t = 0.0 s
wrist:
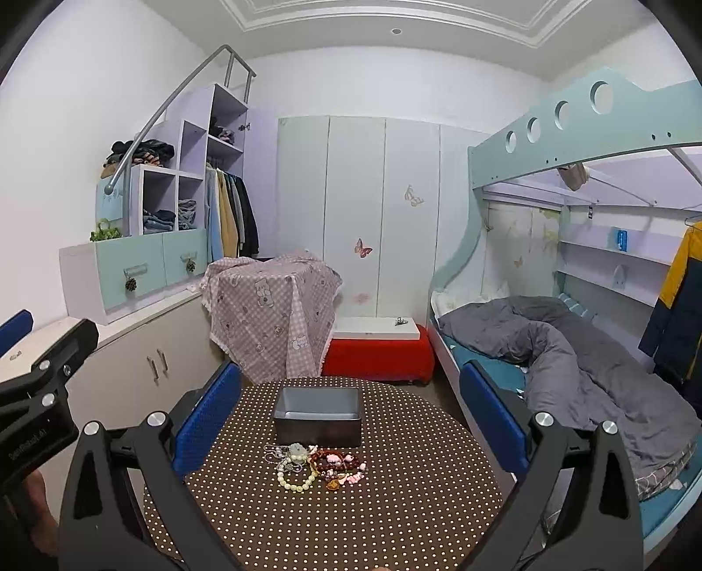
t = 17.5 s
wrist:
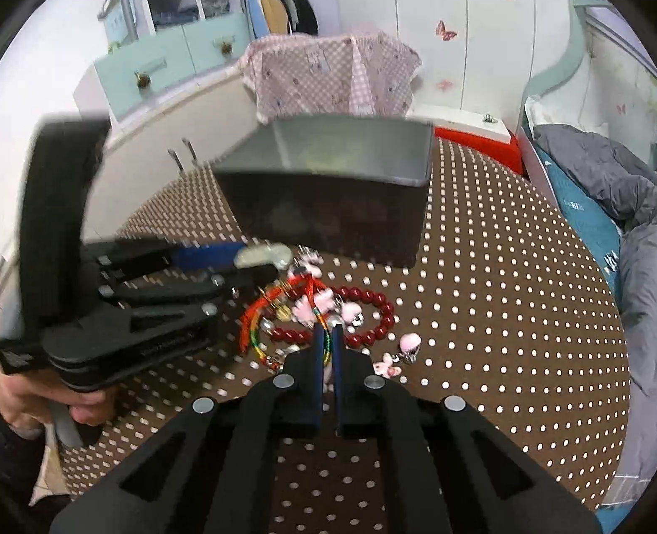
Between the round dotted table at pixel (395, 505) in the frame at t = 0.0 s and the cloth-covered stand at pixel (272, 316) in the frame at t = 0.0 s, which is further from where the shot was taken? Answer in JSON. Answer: {"answer": "cloth-covered stand"}
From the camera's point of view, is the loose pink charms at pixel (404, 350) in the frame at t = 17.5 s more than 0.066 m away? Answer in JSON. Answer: {"answer": true}
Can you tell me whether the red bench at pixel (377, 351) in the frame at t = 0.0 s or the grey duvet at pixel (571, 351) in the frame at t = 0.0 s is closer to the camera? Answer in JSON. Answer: {"answer": "grey duvet"}
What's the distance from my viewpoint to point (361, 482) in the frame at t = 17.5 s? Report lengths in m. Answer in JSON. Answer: {"answer_m": 0.09}
